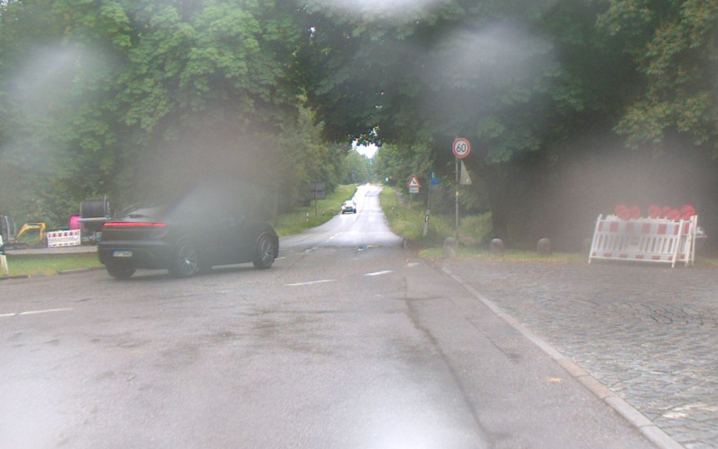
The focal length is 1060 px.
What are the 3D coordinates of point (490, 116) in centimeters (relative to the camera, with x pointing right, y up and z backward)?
(432, 337, -3449)

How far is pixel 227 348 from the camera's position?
11.2m

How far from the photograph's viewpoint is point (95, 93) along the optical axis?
120ft

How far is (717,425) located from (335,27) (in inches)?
1397

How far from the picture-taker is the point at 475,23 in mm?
33710

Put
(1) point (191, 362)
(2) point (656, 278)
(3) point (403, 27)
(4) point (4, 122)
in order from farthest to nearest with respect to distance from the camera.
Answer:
(4) point (4, 122), (3) point (403, 27), (2) point (656, 278), (1) point (191, 362)

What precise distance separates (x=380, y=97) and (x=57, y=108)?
1224cm

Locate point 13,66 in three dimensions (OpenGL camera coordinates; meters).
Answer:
(-11.26, 4.92, -35.00)

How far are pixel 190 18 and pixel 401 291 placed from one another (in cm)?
2388

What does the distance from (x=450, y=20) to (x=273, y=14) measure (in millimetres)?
6322

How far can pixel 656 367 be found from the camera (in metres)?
9.30

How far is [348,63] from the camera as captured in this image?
3697cm

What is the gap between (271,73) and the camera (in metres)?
36.3

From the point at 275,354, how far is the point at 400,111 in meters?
25.9

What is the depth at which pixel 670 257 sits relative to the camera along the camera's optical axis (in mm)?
23243

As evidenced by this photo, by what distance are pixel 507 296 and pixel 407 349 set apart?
21.4ft

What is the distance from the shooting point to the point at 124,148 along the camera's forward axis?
36543mm

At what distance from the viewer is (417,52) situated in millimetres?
34417

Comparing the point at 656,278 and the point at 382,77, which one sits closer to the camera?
the point at 656,278

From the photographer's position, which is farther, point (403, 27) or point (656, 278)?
point (403, 27)

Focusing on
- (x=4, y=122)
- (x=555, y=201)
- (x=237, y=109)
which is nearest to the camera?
(x=4, y=122)

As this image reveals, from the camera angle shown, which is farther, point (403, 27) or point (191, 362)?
point (403, 27)

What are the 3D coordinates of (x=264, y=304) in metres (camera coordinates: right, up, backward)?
(-1.38, -1.10, -15.62)
